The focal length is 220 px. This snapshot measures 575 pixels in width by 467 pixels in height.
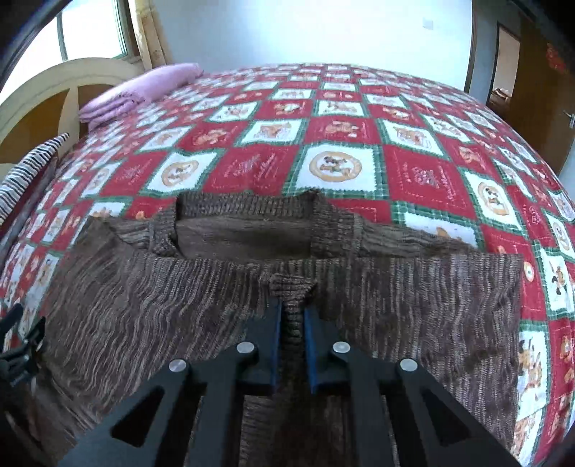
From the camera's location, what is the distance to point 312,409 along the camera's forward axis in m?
0.09

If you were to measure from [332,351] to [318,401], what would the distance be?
42 mm

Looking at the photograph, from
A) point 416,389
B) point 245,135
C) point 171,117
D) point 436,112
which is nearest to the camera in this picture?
point 416,389

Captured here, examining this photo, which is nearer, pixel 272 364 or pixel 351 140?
pixel 272 364

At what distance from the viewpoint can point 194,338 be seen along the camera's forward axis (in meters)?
0.11

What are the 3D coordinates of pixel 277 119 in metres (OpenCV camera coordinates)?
(-0.020, -0.205, 0.312)

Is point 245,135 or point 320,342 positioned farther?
point 245,135

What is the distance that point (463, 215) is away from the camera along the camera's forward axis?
157 millimetres

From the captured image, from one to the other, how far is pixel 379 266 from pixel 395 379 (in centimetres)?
7.7

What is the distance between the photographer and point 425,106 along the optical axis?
0.35 m

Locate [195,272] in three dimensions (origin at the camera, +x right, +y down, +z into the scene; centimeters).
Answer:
(-6.2, 1.7, 13.6)

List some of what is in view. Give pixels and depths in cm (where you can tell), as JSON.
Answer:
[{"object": "knit", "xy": [293, 287], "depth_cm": 12.1}, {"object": "wooden door", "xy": [539, 107]}, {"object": "brown knitted sweater", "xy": [144, 294], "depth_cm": 13.3}]

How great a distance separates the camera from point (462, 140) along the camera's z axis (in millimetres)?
251

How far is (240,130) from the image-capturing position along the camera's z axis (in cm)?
30.1

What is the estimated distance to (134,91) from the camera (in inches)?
21.55

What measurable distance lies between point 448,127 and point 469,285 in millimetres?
343

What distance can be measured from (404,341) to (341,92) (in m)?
0.49

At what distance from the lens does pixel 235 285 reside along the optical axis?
0.13 metres
